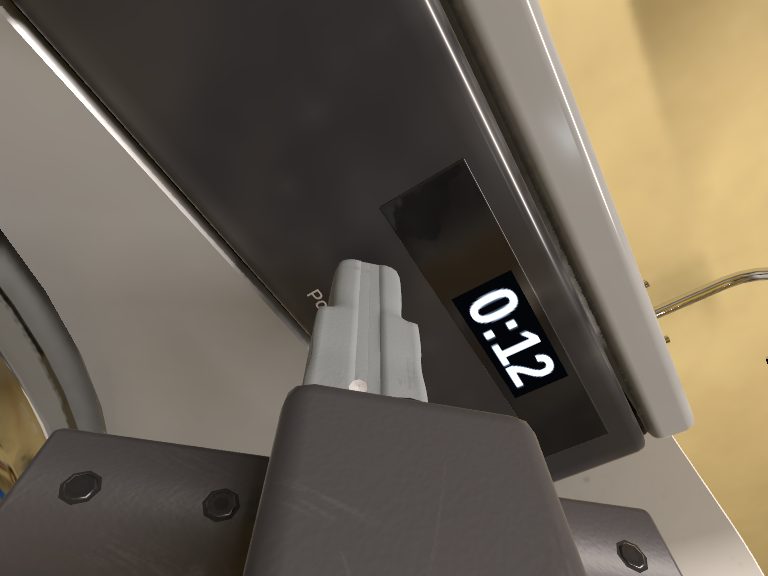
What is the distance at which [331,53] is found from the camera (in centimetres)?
13.1

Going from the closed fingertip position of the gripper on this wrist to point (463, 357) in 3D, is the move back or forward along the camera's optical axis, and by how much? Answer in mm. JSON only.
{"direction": "forward", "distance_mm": 32}

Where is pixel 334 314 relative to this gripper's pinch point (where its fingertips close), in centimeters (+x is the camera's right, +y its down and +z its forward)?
(-0.5, 0.4, -3.7)

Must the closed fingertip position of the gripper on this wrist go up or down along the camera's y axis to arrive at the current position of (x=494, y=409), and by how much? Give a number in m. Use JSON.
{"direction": "down", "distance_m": 0.050}

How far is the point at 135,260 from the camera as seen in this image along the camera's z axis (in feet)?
0.55

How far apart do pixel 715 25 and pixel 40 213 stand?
86.9 cm

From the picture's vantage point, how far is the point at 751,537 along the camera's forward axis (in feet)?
4.54

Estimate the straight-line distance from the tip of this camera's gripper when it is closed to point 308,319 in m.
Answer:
0.03

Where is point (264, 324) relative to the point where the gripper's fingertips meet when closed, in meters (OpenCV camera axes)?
(-0.040, 0.011, 0.027)

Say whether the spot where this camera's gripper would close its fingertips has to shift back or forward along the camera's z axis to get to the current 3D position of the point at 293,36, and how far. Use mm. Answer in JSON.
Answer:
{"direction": "back", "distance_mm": 30}

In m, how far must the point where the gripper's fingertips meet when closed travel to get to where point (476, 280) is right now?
0.04

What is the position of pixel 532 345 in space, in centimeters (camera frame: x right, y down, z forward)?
(5.9, 2.3, 18.6)

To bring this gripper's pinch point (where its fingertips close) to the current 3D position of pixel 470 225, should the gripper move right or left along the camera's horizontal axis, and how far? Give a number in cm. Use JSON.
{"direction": "right", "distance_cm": 3.7}

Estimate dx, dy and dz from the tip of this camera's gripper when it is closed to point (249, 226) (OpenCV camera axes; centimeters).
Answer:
(-3.8, -2.4, 0.0)

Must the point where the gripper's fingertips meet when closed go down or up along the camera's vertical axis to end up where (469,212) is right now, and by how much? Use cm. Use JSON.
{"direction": "up", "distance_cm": 2.8}

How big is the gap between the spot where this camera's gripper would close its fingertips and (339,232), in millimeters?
23

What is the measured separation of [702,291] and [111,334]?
0.94 meters

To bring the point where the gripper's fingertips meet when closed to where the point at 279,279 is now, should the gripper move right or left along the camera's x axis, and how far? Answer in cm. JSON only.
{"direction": "left", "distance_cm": 3.0}

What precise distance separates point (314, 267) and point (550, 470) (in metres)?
0.16

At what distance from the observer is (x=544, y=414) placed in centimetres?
20.7
